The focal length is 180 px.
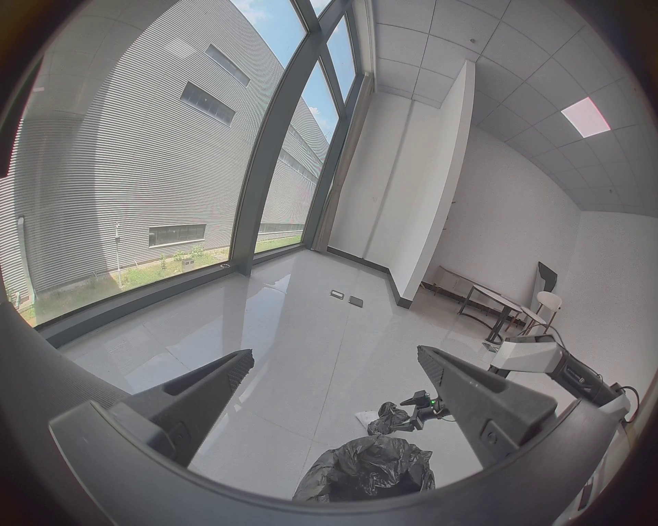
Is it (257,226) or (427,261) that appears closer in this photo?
(257,226)

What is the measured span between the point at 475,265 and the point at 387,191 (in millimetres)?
1870

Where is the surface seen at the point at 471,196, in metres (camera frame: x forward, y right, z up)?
(2.193, 2.227, 1.045)

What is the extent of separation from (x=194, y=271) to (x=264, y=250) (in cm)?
83.0

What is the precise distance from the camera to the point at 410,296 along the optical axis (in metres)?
1.60

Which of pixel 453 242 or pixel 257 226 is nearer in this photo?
pixel 257 226

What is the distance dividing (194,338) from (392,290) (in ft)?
6.35

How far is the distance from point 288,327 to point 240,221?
31.45 inches

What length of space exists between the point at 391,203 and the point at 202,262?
8.263ft

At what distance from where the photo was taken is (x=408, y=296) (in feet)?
5.27

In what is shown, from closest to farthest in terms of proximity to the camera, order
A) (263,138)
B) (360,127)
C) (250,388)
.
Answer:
(250,388), (263,138), (360,127)

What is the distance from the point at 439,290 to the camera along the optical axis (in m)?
2.47

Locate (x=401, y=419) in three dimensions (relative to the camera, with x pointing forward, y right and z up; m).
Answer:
(0.379, 0.207, -0.441)

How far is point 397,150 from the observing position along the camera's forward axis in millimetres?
2329

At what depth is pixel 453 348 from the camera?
3.657ft

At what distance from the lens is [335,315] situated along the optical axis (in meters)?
1.15

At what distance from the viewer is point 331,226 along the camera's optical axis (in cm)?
258.4

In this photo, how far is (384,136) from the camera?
2327mm

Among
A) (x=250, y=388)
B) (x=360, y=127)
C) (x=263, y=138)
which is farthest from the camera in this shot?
(x=360, y=127)

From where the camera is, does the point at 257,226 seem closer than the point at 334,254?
Yes

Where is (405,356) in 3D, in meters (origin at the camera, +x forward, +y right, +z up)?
(0.914, 0.453, -0.542)

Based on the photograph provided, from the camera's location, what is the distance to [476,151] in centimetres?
201.8

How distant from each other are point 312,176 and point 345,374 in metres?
2.15
